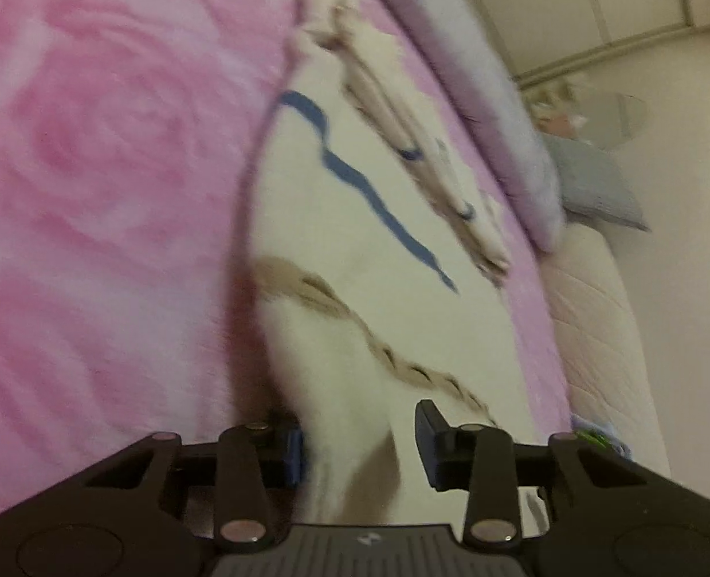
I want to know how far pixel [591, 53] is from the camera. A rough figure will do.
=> 1906 millimeters.
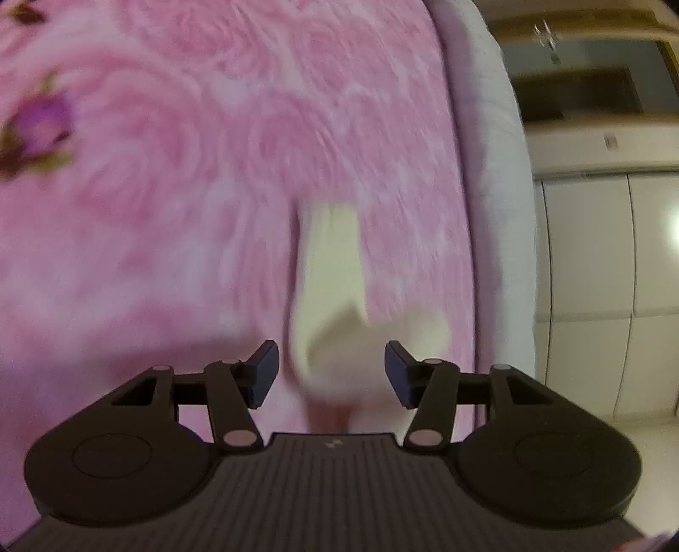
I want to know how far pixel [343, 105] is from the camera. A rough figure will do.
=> 253 millimeters.
